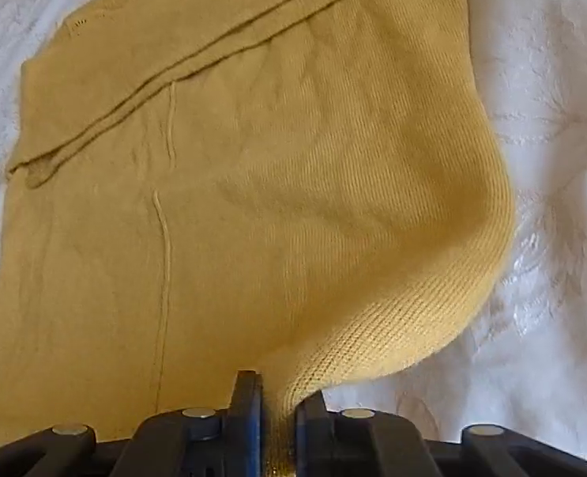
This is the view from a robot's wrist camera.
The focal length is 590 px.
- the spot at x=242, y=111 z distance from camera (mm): 329
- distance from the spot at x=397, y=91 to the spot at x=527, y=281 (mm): 116
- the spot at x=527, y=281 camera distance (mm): 198
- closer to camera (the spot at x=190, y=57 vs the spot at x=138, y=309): spot at x=138, y=309
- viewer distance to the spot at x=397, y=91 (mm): 270
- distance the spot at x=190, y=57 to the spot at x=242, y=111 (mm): 82
